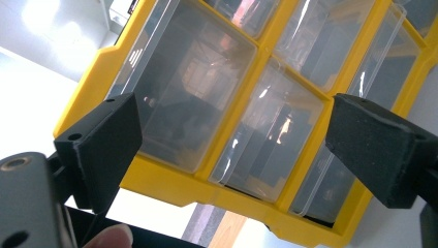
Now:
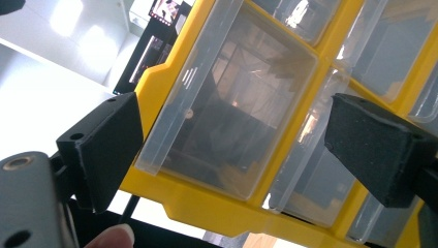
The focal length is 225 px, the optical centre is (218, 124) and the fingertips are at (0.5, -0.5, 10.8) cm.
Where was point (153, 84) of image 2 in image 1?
[103, 64]
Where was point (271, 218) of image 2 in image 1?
[217, 190]
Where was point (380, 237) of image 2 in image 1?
[321, 212]
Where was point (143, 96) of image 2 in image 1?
[93, 76]
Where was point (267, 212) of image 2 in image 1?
[213, 185]
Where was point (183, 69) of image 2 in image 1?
[131, 51]
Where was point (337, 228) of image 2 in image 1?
[280, 203]
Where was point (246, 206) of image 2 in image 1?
[193, 178]
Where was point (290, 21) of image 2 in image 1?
[236, 15]
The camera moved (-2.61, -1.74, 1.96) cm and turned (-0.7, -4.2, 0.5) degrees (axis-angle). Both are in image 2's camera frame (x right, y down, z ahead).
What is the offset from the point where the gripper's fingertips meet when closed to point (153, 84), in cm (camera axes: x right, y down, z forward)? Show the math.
Match in image 1: (103, 64)
Lens distortion: small
Without the rotation = (103, 64) rotated by (0.7, 4.2, -0.5) degrees = (122, 64)
Parallax in x = 122 − 153 = -31 px
Pixels from centre = 122 − 218 = -96 px
Depth = (focal length × move right − pixels from centre × move ahead) ÷ parallax = (225 × (-2.61) − (-96) × 1.96) ÷ (-31) = (-587.25 − (-188.16)) ÷ (-31) = -399.09 ÷ (-31) = 12.9 cm
Right of the camera = (x − centre x) × depth ÷ focal length = (153 − 218) × 12.9 ÷ 225 = -3.7 cm
Down from the camera = (y − centre y) × depth ÷ focal length = (84 − 124) × 12.9 ÷ 225 = -2.3 cm
From the fingertips = (right, down, depth) − fingertips = (-3.7, -2.3, 12.9) − (0.5, -0.5, 10.8) = (-4.2, -1.8, 2.1) cm
Between the fingers? no
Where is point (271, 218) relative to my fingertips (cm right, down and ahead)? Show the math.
Match in image 1: (217, 190)
Lens distortion: small
Without the rotation = (217, 190) rotated by (0.7, 4.2, -0.5) degrees = (234, 187)
Parallax in x = 234 − 271 = -37 px
Pixels from centre = 234 − 218 = 16 px
Depth = (focal length × move right − pixels from centre × move ahead) ÷ parallax = (225 × (-2.61) − 16 × 1.96) ÷ (-37) = (-587.25 − 31.36) ÷ (-37) = -618.61 ÷ (-37) = 16.7 cm
Right of the camera = (x − centre x) × depth ÷ focal length = (271 − 218) × 16.7 ÷ 225 = 3.9 cm
Down from the camera = (y − centre y) × depth ÷ focal length = (218 − 124) × 16.7 ÷ 225 = 7.0 cm
From the fingertips = (right, down, depth) − fingertips = (3.9, 7.0, 16.7) − (0.5, -0.5, 10.8) = (3.4, 7.5, 5.9) cm
Between the fingers? no
